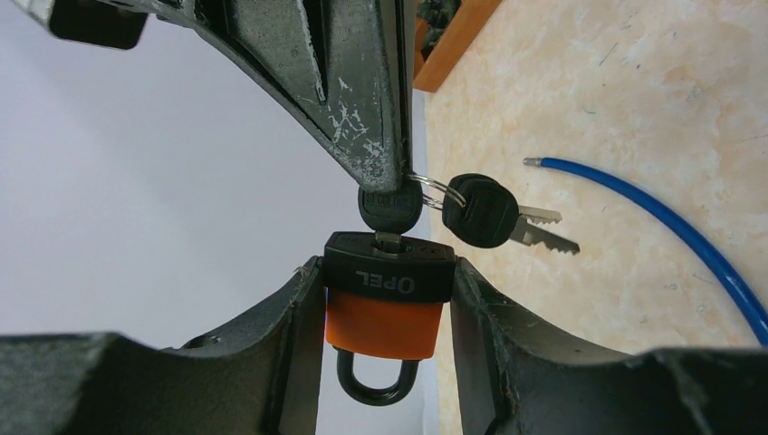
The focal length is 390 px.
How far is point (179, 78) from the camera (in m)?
0.602
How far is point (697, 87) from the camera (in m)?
0.305
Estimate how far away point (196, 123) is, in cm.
59.9
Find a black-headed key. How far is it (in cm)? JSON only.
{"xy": [389, 211], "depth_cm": 13.1}
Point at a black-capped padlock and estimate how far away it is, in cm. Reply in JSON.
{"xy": [389, 304], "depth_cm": 13.0}
